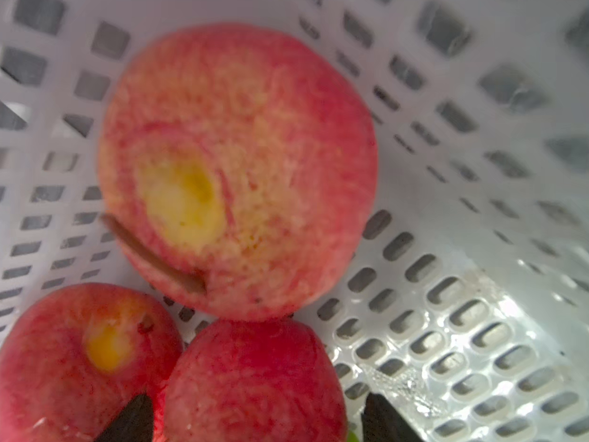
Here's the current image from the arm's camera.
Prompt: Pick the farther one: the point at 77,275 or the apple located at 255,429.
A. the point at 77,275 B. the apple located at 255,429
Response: A

